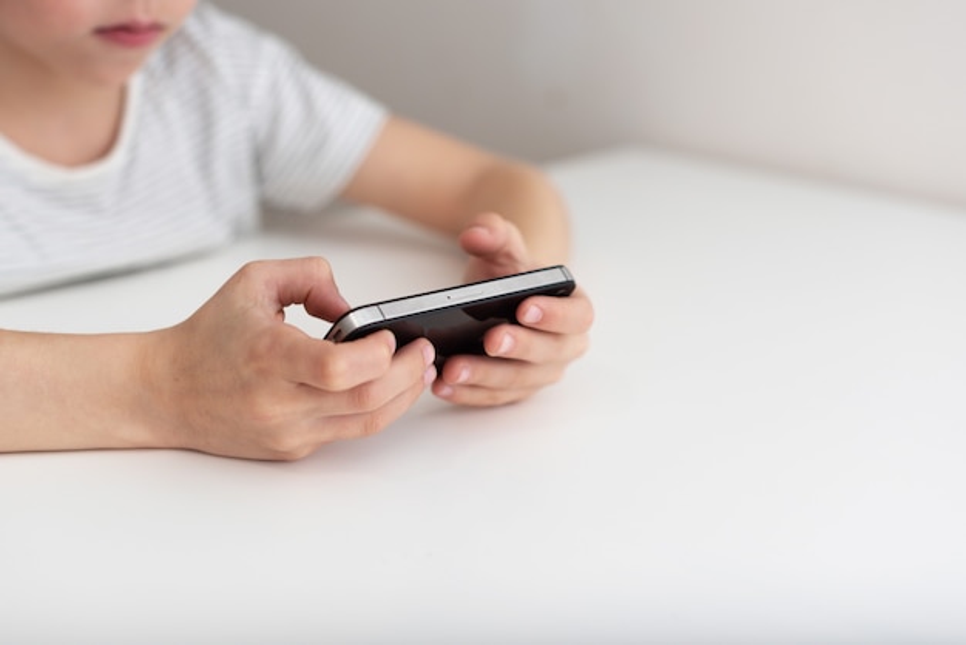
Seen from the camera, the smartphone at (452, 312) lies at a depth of 86 cm.
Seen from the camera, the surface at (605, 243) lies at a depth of 116 cm.
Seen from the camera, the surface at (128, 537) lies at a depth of 81 cm.
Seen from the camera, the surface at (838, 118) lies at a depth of 123 cm.
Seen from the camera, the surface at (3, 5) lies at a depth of 101 cm.
